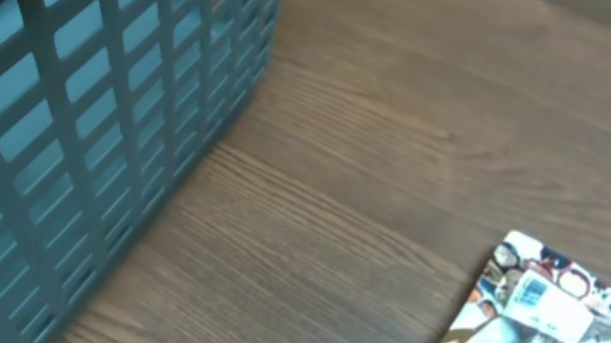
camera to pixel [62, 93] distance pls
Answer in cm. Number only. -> 22.6
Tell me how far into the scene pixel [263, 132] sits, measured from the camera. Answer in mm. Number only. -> 476
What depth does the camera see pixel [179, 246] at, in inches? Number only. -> 15.7
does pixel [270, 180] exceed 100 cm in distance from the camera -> Nope.
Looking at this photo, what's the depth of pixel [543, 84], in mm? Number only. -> 552
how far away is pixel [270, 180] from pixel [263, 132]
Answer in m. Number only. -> 0.051
